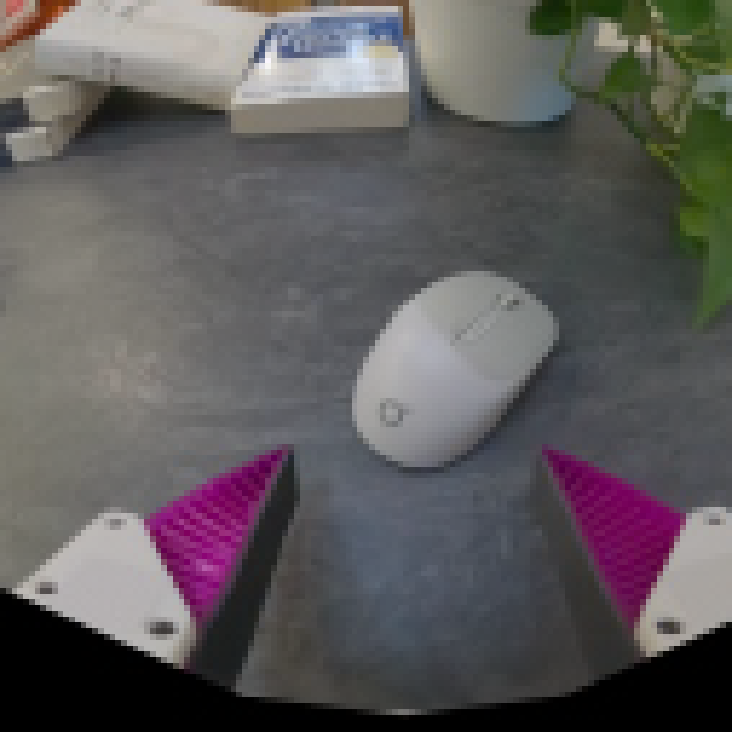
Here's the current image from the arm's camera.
Between the spot at pixel (129, 602) and the spot at pixel (711, 95), what's the distance? Give it in mm.
361 mm

i need the depth for the spot at pixel (129, 602)
Give it in mm.
80 mm

For this image, determine the depth of the spot at pixel (711, 95). Give it in mm.
224 mm

